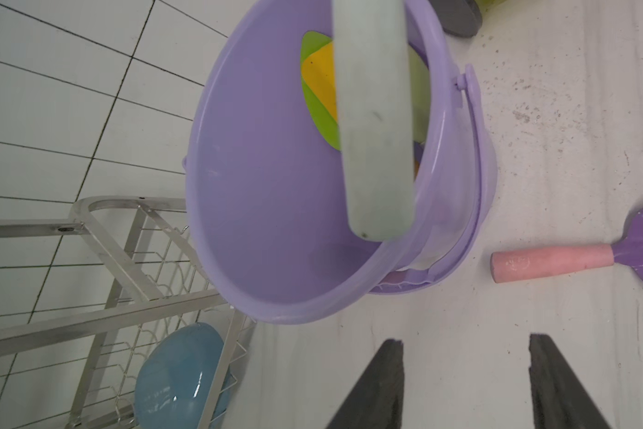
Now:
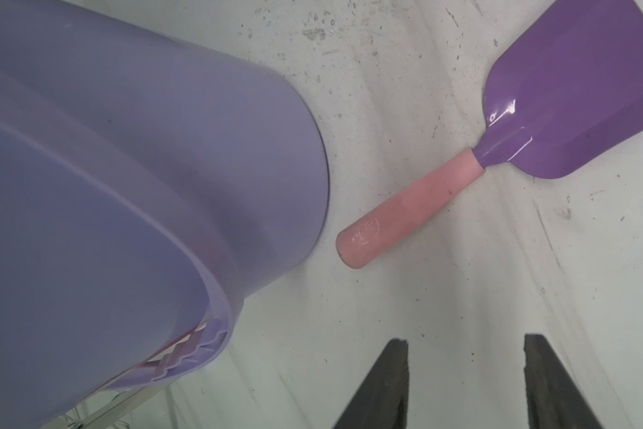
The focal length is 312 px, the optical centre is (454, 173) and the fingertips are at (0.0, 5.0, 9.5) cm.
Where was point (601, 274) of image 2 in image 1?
out of view
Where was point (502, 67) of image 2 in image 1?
out of view
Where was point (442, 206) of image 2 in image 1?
[571, 271]
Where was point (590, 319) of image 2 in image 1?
out of view
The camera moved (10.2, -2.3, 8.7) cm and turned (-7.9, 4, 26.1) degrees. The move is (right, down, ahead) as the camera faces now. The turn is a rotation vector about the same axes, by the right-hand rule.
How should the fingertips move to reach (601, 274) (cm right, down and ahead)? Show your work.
Same point in image 1: out of view, so can't triangulate
Depth by eye ≈ 16.9 cm
Right of the camera ≈ 7.9 cm
Down from the camera ≈ 5.1 cm
From the fingertips = (right, down, depth) - fingertips = (7.9, 5.1, 16.9) - (0.0, 5.0, 9.5) = (7.9, 0.1, 7.4) cm
If I closed now, would that point be between the fingertips? no
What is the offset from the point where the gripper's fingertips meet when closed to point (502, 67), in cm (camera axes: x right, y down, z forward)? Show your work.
Same point in image 1: out of view, so can't triangulate
Depth by eye ≈ 16.8 cm
Right of the camera ≈ 2.6 cm
Down from the camera ≈ -5.4 cm
From the fingertips = (right, down, depth) - fingertips = (2.6, -5.4, 16.8) - (0.0, 5.0, 9.5) = (2.6, -10.4, 7.3) cm
If I closed now, would that point be between the fingertips? no
